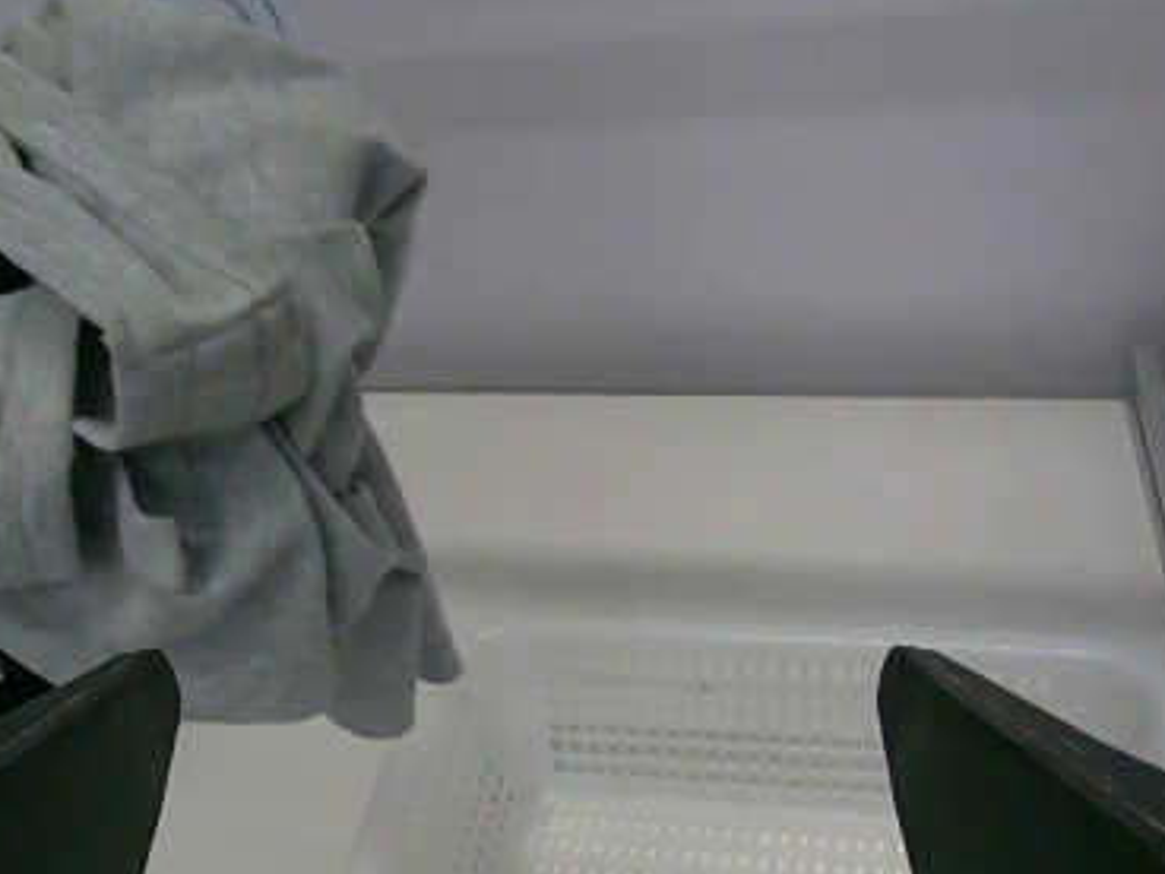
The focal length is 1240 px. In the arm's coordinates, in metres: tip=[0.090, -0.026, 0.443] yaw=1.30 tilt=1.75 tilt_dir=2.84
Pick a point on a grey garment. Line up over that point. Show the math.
Grey garment: pixel (125, 457)
Where the gripper would land: below the picture
Offset right in the picture ~ -0.096 m
Offset up in the picture ~ 0.113 m
Picture right, in the arm's axes = (cos(yaw), sin(yaw)) = (cos(1.30), sin(1.30)) = (0.267, 0.964)
Picture up, in the arm's axes = (-sin(yaw), cos(yaw)) = (-0.964, 0.267)
Move = offset right * picture right + offset up * picture up = -0.096 * (0.267, 0.964) + 0.113 * (-0.964, 0.267) = (-0.135, -0.062) m
New position = tip + move = (0.090, -0.026) + (-0.135, -0.062) = (-0.045, -0.088) m
Length of the move = sqrt((-0.135)**2 + (-0.062)**2) = 0.149 m
Lined up before moving (within 0.02 m)? 0.149 >= 0.02, so no
